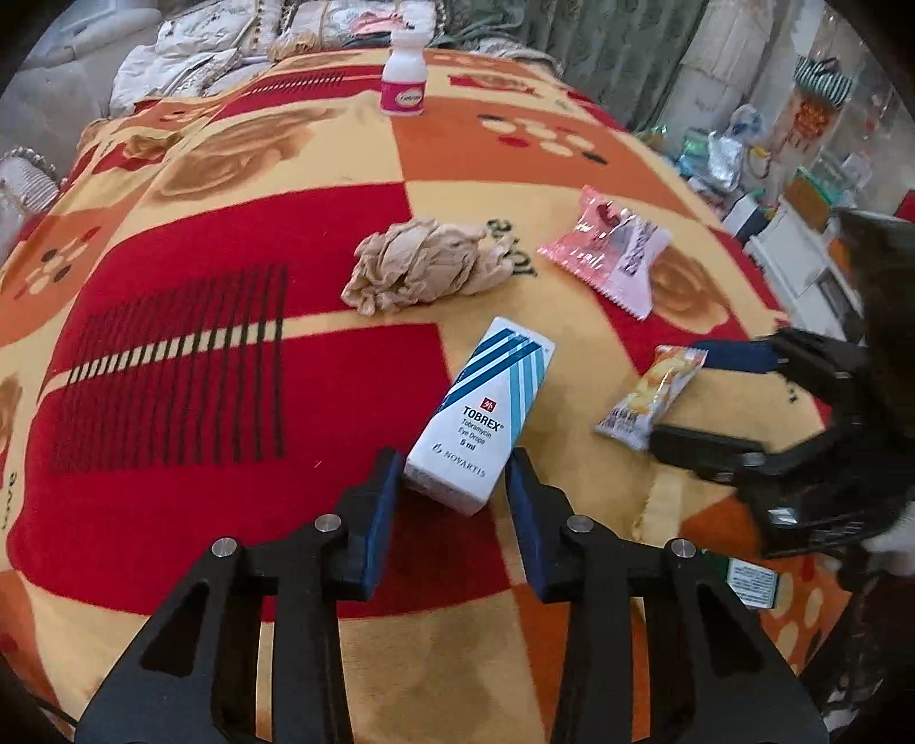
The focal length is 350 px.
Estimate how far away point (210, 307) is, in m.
0.15
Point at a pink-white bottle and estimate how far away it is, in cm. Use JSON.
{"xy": [405, 73], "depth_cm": 26.4}
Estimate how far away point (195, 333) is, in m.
0.14
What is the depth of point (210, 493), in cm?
11.0
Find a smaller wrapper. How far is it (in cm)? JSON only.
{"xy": [630, 422], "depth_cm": 14.3}
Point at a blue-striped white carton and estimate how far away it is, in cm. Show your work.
Position in the image: (458, 455)
Endpoints: (445, 396), (519, 433)
Apparent size = sqrt((519 - 445)^2 + (433 - 396)^2) = 83 px
Real size: about 2.7 cm
Depth = focal length * real size / apparent size = 350 * 2.7 / 83 = 11.4 cm
